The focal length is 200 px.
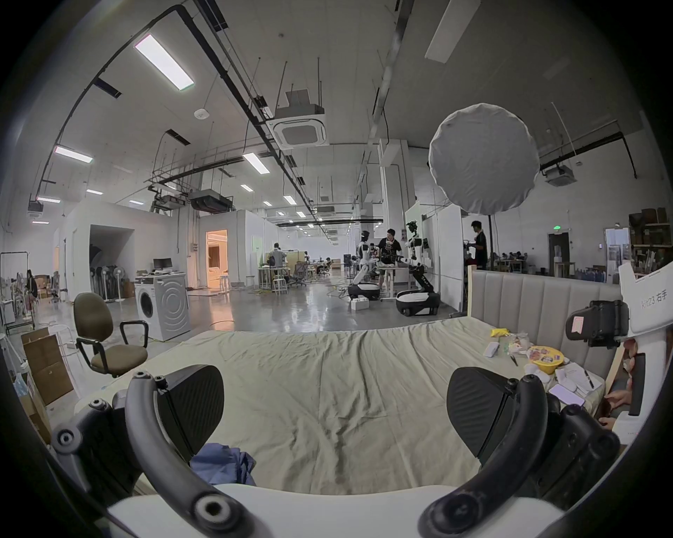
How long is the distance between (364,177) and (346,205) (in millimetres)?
1430

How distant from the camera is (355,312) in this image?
3.545 metres

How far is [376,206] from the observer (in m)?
7.893

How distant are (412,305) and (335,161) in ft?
22.159

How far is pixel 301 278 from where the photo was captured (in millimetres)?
6851

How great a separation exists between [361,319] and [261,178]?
7.070 meters

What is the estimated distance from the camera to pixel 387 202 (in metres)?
6.148

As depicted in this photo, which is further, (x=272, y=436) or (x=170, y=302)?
(x=170, y=302)

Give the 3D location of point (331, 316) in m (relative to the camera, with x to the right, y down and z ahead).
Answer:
(-0.093, 0.811, 3.386)

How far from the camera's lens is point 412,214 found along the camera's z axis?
439.2 centimetres

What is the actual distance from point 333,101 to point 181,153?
566.5 cm

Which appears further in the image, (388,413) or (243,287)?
(243,287)

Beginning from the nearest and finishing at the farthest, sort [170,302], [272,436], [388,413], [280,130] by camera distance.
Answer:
[272,436] → [388,413] → [170,302] → [280,130]

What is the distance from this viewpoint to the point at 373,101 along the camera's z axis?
4.101 metres

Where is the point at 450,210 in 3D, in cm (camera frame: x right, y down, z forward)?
(189.5, -99.7, 290.2)

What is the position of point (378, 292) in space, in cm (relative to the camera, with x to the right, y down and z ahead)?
(92.2, 49.3, 430.8)

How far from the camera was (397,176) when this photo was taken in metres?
6.089

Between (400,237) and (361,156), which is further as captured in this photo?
(361,156)

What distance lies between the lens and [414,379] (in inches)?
25.67

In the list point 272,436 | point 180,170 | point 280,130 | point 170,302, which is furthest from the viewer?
point 180,170

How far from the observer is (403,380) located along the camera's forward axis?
0.658 meters

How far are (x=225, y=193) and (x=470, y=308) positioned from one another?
8400 mm

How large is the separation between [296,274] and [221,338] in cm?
572.3
